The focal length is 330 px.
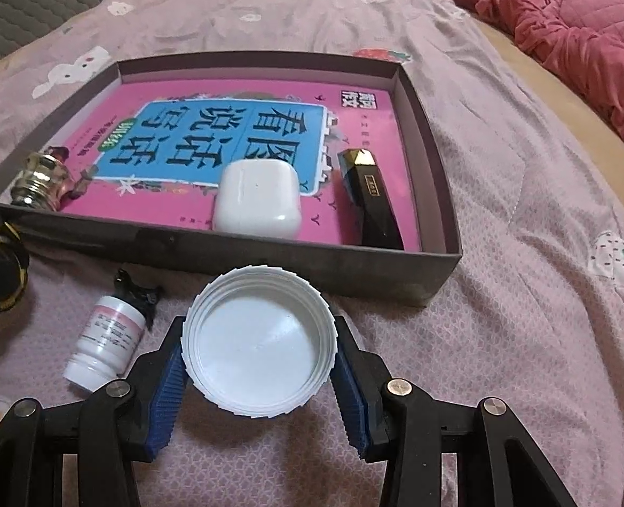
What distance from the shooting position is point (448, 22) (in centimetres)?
46.0

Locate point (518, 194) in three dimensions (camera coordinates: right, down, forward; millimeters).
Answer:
(166, -43, 221)

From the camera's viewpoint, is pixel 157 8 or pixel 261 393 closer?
pixel 261 393

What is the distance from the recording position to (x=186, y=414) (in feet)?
0.41

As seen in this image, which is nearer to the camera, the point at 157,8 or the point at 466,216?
the point at 466,216

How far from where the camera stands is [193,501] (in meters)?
0.10

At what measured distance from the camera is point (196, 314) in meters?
0.10

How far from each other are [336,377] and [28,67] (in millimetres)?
640

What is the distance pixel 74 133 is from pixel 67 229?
0.15 metres

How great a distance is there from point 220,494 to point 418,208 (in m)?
0.18

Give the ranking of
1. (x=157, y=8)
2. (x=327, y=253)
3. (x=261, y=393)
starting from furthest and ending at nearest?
(x=157, y=8) > (x=327, y=253) > (x=261, y=393)

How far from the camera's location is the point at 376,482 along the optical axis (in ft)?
0.36

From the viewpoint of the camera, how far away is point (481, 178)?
0.22m

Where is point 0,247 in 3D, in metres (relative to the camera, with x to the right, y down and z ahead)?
(-0.149, -0.001, 0.107)

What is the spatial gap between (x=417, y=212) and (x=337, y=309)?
77mm

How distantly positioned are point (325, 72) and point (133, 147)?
0.613 ft

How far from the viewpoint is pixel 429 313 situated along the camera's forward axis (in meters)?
0.16

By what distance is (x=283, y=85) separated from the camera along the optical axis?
0.913ft

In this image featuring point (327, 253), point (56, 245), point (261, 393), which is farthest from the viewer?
point (56, 245)

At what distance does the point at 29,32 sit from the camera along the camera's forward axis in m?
0.47

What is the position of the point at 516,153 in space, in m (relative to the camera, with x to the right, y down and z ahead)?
(0.191, -0.086, 0.249)

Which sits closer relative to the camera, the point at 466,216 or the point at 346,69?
the point at 466,216

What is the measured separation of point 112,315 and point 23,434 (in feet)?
0.29
